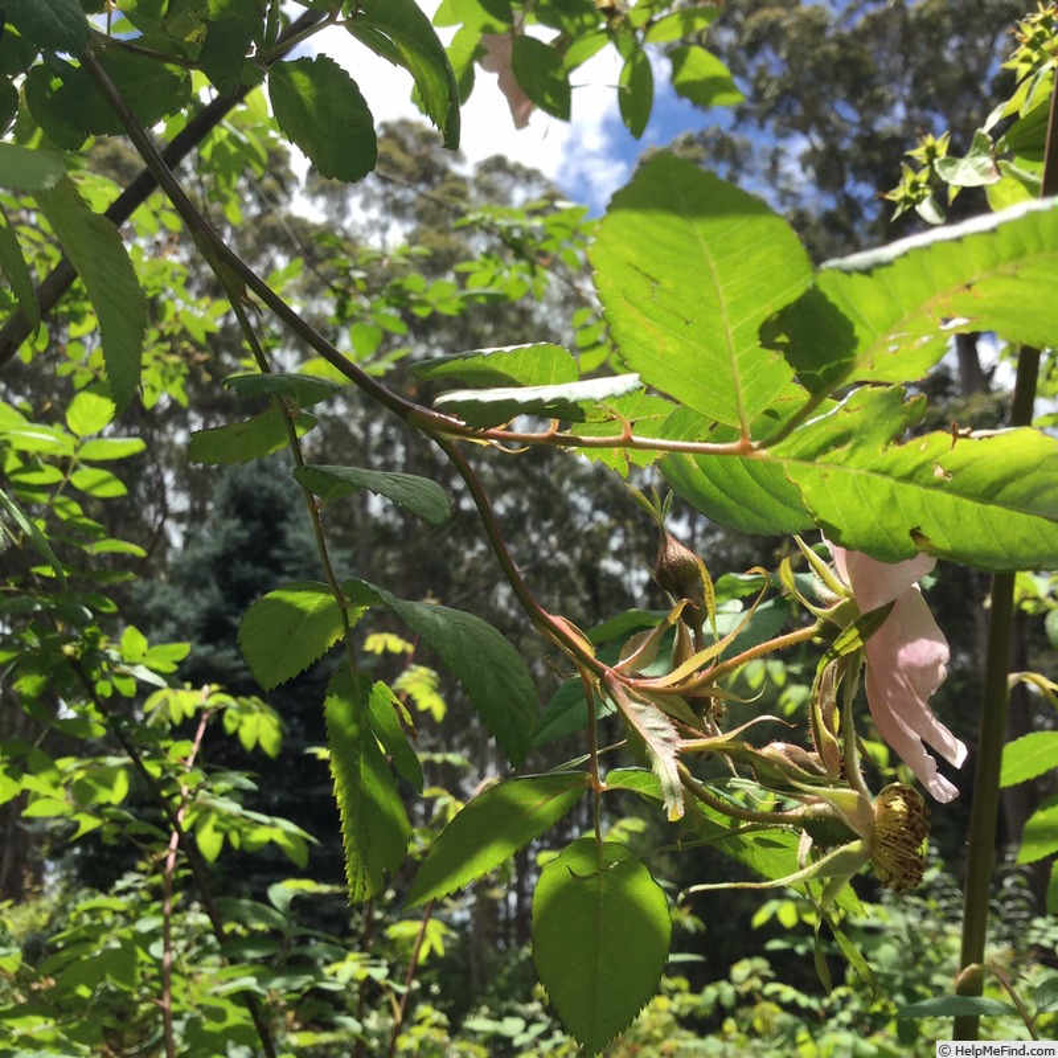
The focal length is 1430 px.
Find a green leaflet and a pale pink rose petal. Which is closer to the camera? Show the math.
Green leaflet: pixel (697, 288), depth ≈ 21.6 cm
Pale pink rose petal: pixel (905, 663), depth ≈ 26.2 cm
Compare the depths: 21.6 < 26.2
Answer: green leaflet
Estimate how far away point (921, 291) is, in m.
0.199
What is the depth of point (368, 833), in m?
0.286
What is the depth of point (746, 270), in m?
0.212
